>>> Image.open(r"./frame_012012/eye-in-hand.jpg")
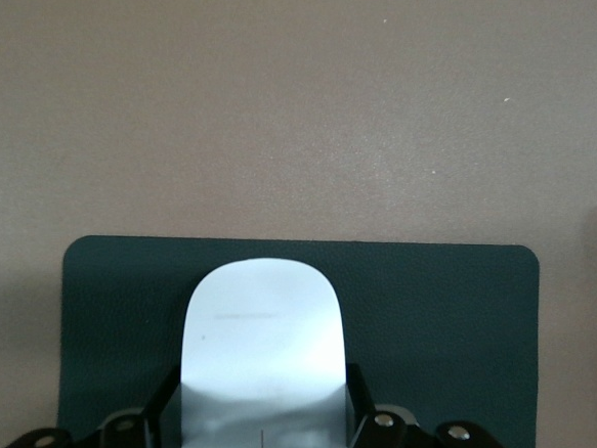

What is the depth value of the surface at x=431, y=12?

18.3 cm

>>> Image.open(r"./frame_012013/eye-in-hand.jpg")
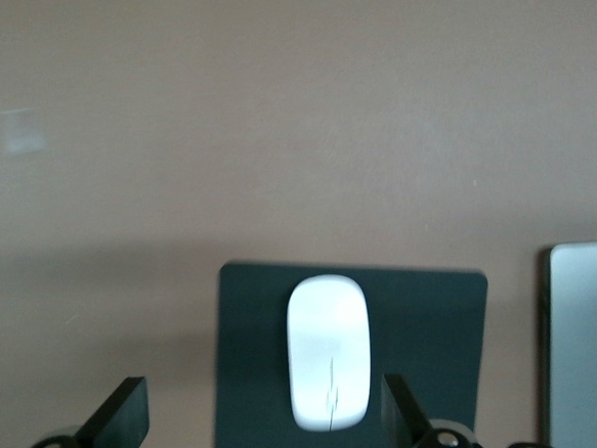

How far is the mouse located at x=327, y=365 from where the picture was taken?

28.6 cm

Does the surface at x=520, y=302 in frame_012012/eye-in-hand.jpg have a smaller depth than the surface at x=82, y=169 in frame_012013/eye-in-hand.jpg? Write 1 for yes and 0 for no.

1

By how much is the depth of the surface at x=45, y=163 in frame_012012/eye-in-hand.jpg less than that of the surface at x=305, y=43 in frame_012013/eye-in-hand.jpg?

13.5 cm

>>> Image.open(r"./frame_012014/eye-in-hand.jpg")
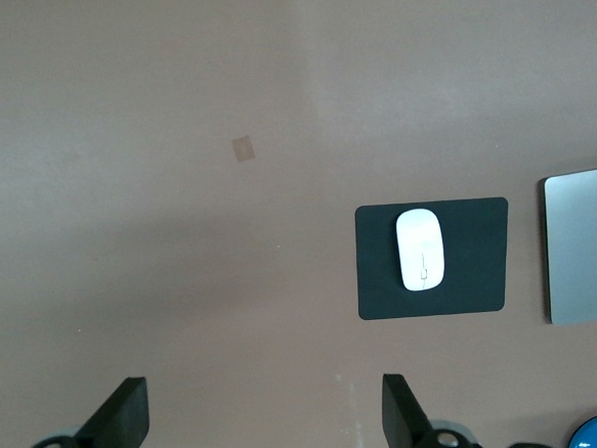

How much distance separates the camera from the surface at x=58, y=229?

52.8 cm

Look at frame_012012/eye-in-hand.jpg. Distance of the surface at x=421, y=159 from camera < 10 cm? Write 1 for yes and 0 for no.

0

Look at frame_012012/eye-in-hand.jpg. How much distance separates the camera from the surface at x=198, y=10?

16.7 cm

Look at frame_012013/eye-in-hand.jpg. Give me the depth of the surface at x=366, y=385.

29.1 cm

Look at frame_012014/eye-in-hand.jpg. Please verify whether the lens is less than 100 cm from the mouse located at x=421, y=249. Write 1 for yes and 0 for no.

1

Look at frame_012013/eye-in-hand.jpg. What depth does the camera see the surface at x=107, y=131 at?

28.1 cm

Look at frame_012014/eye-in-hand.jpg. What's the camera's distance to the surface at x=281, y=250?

53.9 cm

